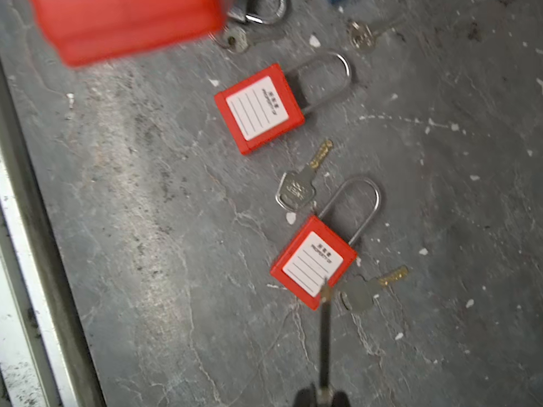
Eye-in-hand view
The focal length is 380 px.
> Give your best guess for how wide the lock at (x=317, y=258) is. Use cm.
3.9
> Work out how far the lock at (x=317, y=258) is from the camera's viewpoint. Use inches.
9.5
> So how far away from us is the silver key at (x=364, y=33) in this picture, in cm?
25.5
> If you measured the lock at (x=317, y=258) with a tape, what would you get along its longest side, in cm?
9.0
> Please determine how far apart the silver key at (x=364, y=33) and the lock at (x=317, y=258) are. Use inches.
5.7
